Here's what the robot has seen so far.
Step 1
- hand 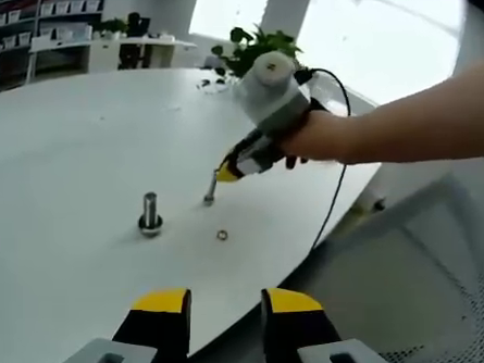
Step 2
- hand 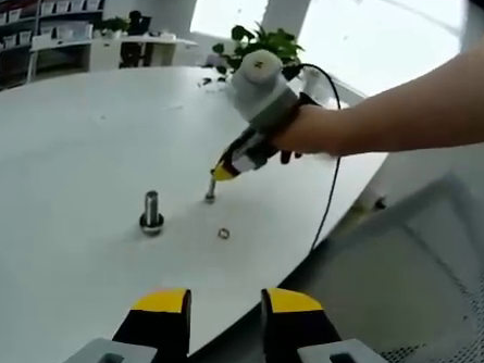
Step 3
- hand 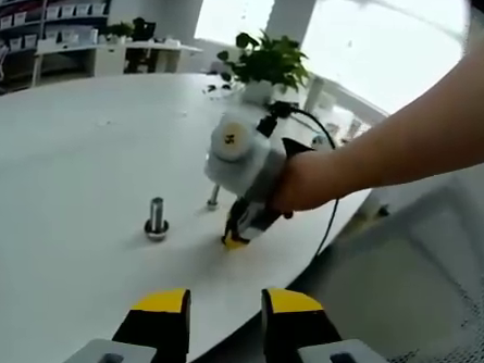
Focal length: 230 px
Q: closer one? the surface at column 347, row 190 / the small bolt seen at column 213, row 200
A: The surface at column 347, row 190.
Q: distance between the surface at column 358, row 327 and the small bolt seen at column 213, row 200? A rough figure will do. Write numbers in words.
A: Three hundred thirty millimetres.
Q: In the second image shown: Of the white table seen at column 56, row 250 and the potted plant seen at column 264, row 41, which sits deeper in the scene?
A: The potted plant.
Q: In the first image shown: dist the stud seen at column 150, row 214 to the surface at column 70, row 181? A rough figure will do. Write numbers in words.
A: One hundred ninety-nine millimetres.
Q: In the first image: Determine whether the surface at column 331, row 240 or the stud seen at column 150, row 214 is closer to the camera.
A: The stud seen at column 150, row 214.
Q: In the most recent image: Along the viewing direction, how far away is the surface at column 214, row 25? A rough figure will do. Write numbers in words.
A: Three thousand five hundred ninety millimetres.
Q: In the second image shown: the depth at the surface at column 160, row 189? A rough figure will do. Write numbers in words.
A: Three hundred ninety-two millimetres.
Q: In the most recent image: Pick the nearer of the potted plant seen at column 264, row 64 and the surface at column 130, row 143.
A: The surface at column 130, row 143.
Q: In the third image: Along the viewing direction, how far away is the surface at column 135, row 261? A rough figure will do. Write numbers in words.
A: Two hundred seventy-six millimetres.
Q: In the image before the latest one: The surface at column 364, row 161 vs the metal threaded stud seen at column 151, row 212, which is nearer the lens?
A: The metal threaded stud seen at column 151, row 212.
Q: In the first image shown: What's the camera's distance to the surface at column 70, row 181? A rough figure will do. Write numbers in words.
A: Three hundred thirty-six millimetres.
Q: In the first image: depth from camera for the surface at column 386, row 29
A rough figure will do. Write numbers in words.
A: One thousand eight hundred forty-four millimetres.
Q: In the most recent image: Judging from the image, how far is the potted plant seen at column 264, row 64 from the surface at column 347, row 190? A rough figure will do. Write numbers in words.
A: Eight hundred seventy-three millimetres.
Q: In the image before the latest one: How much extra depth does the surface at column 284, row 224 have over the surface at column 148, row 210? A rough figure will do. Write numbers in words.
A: One hundred twenty-five millimetres.
